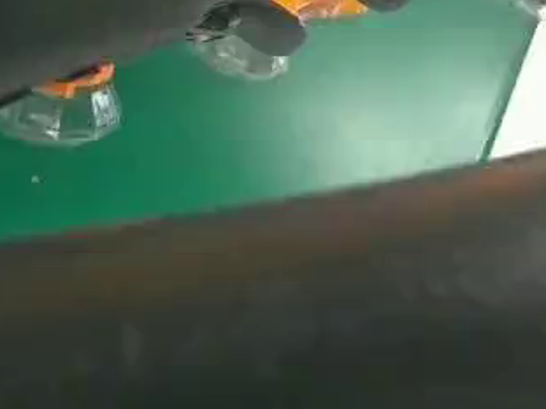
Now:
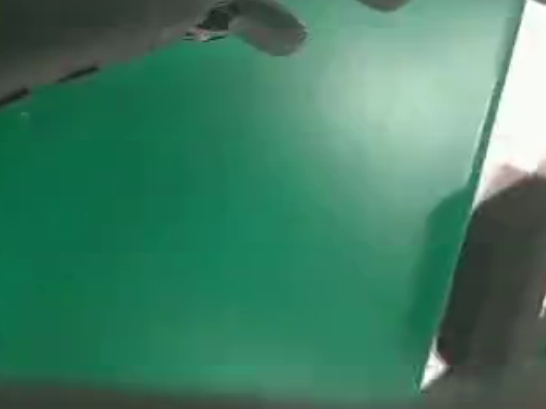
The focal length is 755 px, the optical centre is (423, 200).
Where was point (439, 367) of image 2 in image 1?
out of view
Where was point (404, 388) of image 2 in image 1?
out of view
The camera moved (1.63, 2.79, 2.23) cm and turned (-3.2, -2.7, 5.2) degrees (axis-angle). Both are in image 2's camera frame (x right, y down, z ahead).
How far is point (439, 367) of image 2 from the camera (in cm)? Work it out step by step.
In image 1: out of view, so can't triangulate
Estimated depth ≈ 106.6 cm
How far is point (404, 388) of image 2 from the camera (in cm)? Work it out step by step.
In image 1: out of view, so can't triangulate
Estimated depth ≈ 96.7 cm
